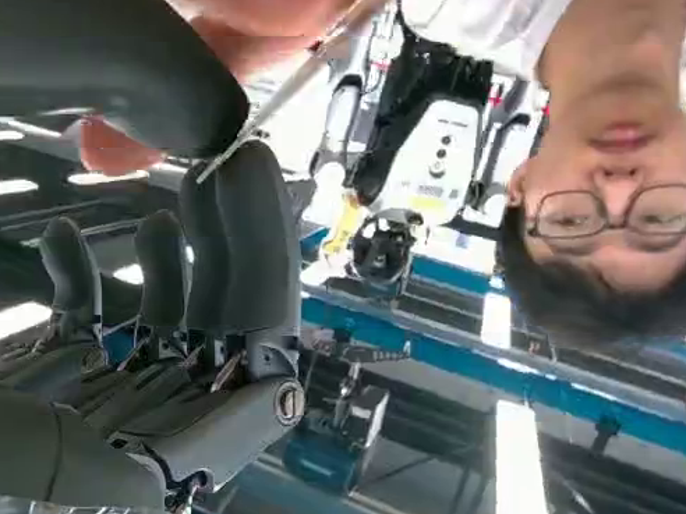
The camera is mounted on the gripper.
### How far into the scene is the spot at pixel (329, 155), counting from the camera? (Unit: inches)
The camera is 75.0 inches from the spot at pixel (329, 155).

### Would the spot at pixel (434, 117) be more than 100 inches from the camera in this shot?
No

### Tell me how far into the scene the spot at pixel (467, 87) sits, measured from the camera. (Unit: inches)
About 77.2 inches.

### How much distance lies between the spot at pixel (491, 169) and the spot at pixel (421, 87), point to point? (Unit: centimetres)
About 41.8 centimetres.

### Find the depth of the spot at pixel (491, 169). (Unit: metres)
The camera is 2.167 metres from the spot at pixel (491, 169).

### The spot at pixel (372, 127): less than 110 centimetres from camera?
No

